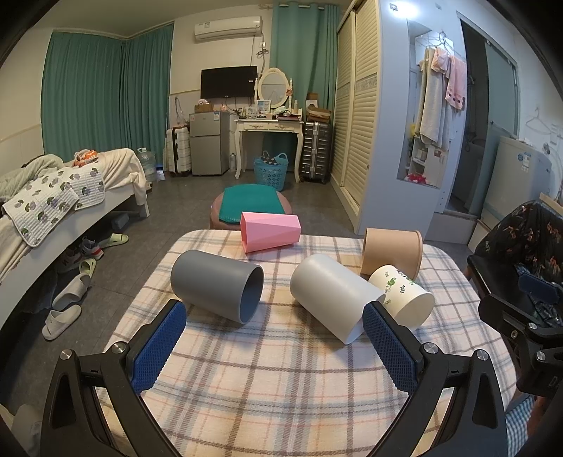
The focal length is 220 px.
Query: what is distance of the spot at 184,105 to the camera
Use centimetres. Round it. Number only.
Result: 240
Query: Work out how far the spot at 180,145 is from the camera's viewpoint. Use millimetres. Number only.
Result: 2312
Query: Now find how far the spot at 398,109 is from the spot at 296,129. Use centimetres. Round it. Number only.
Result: 132
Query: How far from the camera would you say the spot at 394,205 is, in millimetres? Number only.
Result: 1297
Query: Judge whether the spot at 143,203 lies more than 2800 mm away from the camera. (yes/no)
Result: No
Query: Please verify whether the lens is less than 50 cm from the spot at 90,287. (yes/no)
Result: No
